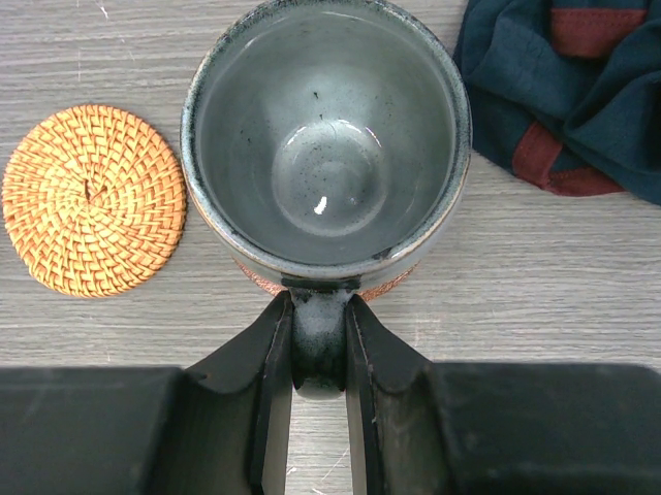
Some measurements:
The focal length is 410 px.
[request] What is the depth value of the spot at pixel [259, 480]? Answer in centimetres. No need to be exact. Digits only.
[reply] 8
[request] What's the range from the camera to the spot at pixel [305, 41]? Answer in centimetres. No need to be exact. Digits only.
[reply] 12
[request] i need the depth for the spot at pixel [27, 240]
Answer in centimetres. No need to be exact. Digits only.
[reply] 21
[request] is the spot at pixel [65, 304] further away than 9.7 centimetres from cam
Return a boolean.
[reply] true
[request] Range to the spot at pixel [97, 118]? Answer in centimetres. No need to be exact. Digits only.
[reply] 21
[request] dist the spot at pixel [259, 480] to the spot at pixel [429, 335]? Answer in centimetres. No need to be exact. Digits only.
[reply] 14
